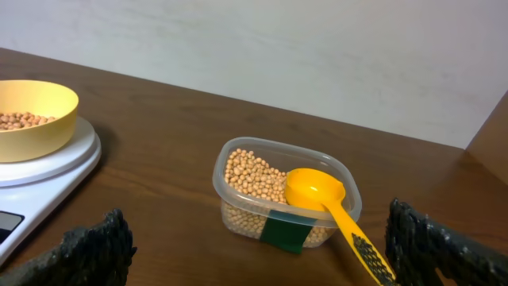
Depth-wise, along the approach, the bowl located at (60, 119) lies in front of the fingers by 17.6 centimeters.
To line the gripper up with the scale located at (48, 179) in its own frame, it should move 21.6 centimeters to the left and 7.7 centimeters down.
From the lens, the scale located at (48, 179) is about 27.0 centimeters away.
